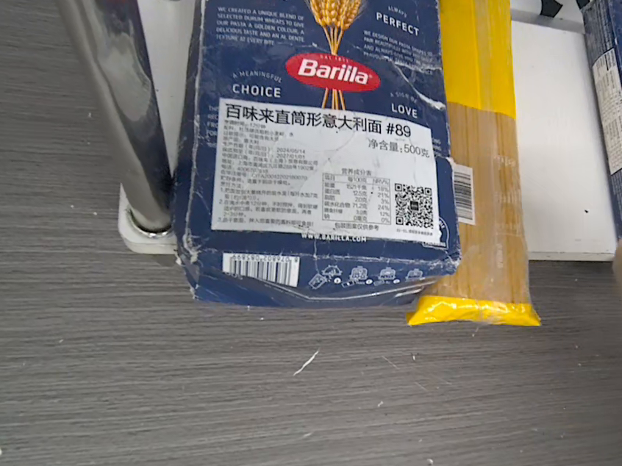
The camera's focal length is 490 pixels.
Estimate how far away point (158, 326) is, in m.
0.335
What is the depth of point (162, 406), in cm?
32.1
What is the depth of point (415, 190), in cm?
26.3
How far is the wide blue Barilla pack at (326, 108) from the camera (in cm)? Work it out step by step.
Actual size ≈ 14.3 cm
Opposite edges: (184, 108), (445, 108)
Size in the image = 445 - 184 = 261 px
Distance = focal length × actual size / size in the image = 490 × 14.3 / 261 = 26.8 cm
